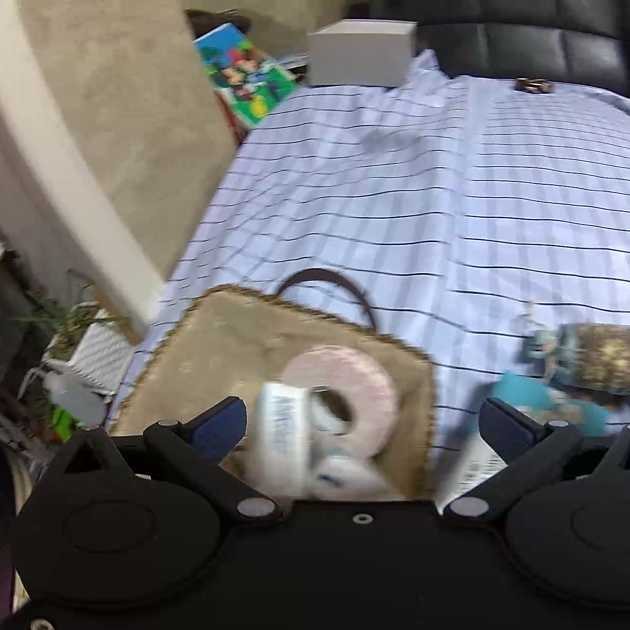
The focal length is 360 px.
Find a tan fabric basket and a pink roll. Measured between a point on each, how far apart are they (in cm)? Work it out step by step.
Tan fabric basket: at (235, 340), depth ~ 27.5 cm
Pink roll: at (351, 373), depth ~ 23.9 cm
Difference in the image plane ~ 9.5 cm
Depth difference = 27.5 - 23.9 = 3.6 cm
Straight-line distance = sqrt(difference in the image plane**2 + depth difference**2) = sqrt(9.5**2 + 3.6**2) = 10.2 cm
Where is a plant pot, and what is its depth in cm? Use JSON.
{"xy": [103, 353], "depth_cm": 48.7}
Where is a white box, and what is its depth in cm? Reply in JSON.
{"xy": [351, 51], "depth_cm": 55.3}
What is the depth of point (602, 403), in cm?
26.7
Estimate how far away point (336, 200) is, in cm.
43.7
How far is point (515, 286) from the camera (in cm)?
34.4
